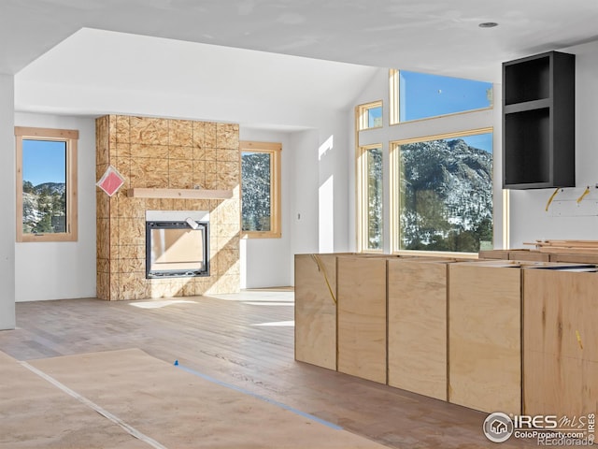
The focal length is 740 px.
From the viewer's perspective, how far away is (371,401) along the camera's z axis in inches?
165

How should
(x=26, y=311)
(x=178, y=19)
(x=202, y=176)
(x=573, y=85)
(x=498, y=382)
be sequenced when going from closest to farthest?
1. (x=498, y=382)
2. (x=178, y=19)
3. (x=573, y=85)
4. (x=26, y=311)
5. (x=202, y=176)

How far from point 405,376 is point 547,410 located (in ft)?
3.31

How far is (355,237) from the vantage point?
11.2 m

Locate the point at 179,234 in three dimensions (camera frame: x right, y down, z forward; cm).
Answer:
(-166, 14, 1024)

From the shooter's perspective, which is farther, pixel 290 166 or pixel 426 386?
pixel 290 166

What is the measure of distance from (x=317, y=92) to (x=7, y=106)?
4882mm

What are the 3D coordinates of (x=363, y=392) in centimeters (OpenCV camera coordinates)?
(39, 101, 445)

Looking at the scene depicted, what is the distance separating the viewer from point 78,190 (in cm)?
995

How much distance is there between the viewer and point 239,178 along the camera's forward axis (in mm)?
10766

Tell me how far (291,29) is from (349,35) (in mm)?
488

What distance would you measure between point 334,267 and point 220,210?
5675mm

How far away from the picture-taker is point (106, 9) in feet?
16.5

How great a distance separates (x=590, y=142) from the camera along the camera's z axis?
6172 mm

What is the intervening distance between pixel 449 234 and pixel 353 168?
218 centimetres

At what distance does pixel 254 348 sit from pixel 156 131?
4.86 metres

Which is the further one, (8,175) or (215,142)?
(215,142)

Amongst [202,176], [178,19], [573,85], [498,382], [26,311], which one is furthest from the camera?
[202,176]

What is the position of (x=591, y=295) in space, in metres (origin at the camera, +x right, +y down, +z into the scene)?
(1.37, 0.33, 3.45)

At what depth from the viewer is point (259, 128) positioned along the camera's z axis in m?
11.2

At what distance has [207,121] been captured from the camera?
34.0 feet

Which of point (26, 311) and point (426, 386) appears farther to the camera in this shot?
point (26, 311)

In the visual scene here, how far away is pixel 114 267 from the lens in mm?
9680
